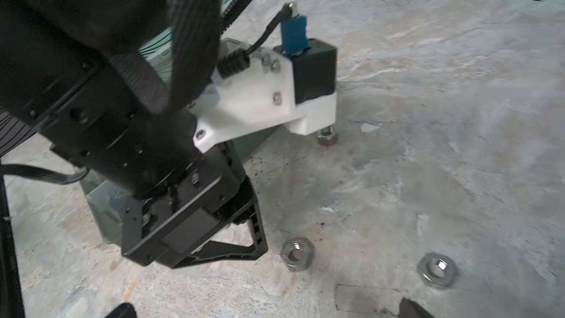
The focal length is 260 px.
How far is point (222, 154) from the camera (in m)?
0.13
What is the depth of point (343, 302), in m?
0.21
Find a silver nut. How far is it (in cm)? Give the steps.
Position in the image: (438, 268)
Edges: (429, 285), (444, 255)
Size in pixels = sqrt((444 - 429)^2 + (285 - 255)^2) = 34 px
Actual size: about 2.6 cm
Distance = focal length * actual size / size in pixels = 260 * 2.6 / 34 = 19.9 cm
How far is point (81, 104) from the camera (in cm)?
10.6
